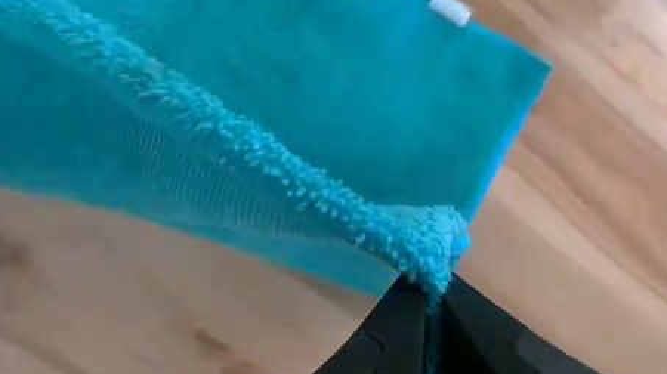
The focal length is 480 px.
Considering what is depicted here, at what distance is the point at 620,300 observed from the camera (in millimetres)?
231

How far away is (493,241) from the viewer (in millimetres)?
230

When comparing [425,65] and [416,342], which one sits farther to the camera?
[425,65]

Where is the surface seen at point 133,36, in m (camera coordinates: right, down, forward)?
(-0.085, -0.065, 0.219)

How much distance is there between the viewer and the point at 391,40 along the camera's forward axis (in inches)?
8.83

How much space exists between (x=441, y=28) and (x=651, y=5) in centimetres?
11.6

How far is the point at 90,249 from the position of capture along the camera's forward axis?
225mm

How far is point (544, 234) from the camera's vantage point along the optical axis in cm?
23.1

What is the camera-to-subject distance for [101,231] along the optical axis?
8.87 inches

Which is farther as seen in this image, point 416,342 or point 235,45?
point 235,45

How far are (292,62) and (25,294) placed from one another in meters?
0.156

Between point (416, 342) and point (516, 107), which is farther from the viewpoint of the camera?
point (516, 107)

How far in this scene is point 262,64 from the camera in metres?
0.221

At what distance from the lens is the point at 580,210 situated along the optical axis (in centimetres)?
23.2

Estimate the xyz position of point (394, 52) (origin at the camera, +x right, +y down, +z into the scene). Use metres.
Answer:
(0.029, -0.063, 0.224)

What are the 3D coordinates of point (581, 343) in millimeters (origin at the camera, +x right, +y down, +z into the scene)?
(128, 81, 230)

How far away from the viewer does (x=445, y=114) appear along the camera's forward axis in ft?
0.739

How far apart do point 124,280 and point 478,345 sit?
0.197m

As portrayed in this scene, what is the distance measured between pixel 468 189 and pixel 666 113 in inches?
4.62

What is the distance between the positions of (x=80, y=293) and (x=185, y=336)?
1.95 inches
